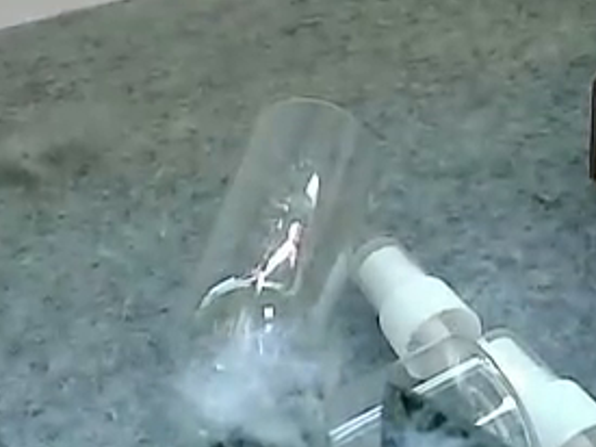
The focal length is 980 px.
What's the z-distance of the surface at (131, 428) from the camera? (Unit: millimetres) around 268 millimetres
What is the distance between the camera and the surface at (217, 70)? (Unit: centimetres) around 40.1 centimetres
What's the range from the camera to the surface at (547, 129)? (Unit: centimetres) around 34.0 centimetres
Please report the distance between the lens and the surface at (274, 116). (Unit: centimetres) around 37.1 centimetres
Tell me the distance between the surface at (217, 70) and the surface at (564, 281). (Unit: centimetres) around 18.0 centimetres
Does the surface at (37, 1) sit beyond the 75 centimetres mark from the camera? nope
